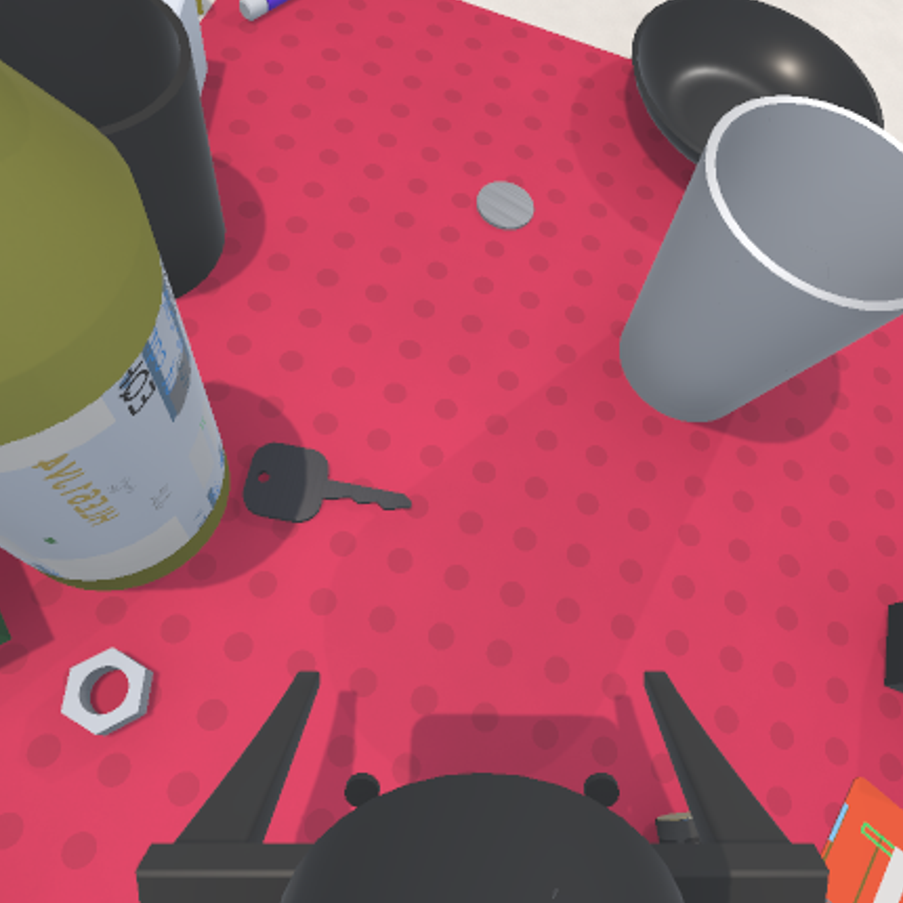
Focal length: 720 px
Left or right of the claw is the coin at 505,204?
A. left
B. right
B
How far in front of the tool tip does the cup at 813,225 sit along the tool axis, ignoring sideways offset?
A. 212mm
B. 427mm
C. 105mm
C
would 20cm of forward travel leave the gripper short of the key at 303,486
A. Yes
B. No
B
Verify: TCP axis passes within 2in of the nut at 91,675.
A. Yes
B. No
B
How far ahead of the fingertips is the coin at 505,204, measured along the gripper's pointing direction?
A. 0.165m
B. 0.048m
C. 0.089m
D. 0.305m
A
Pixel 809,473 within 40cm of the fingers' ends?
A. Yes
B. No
A
